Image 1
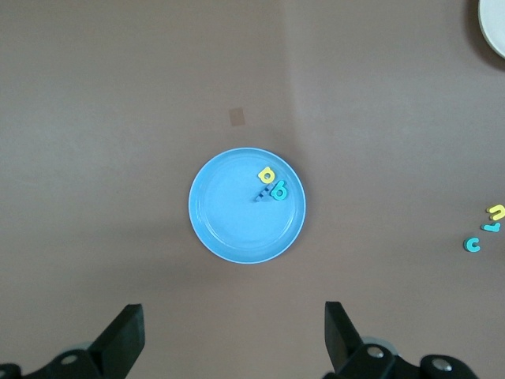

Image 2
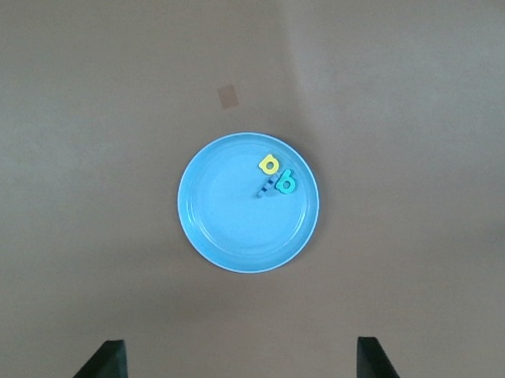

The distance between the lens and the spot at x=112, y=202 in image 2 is 58.3 cm.
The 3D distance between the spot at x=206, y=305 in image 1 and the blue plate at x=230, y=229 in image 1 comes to 14.9 cm.
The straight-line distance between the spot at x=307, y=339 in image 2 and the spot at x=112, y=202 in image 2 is 35.7 cm.
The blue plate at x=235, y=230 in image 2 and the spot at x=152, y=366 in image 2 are 25.5 cm apart.
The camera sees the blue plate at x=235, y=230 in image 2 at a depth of 56.7 cm.
